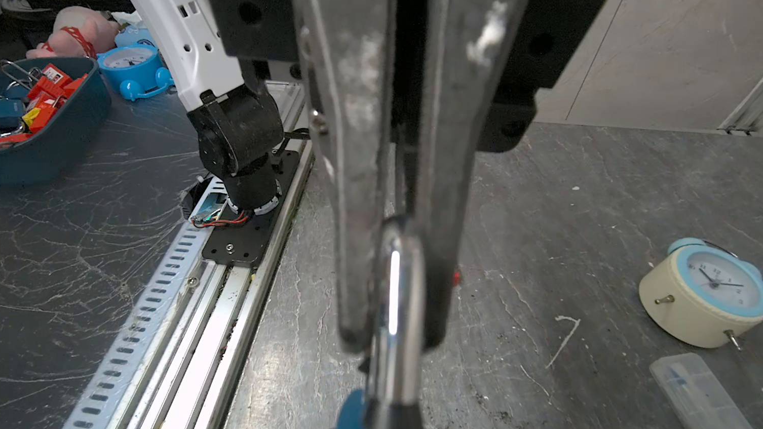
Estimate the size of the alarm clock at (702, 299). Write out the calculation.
Physical span ≈ 9.4 cm
Edges: (673, 336), (738, 257)
Span in pixels = √((738 − 673)² + (336 − 257)²) = 102 px
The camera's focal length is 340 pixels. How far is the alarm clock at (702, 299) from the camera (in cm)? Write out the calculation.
Depth = focal length × physical span ÷ span in pixels = 340 × 9.4 ÷ 102 = 31.3 cm
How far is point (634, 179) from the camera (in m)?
0.483
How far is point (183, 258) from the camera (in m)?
0.409
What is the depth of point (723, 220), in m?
0.436
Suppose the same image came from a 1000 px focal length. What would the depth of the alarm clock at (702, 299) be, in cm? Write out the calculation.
Depth = focal length × physical span ÷ span in pixels = 1000 × 9.4 ÷ 102 = 92.2 cm
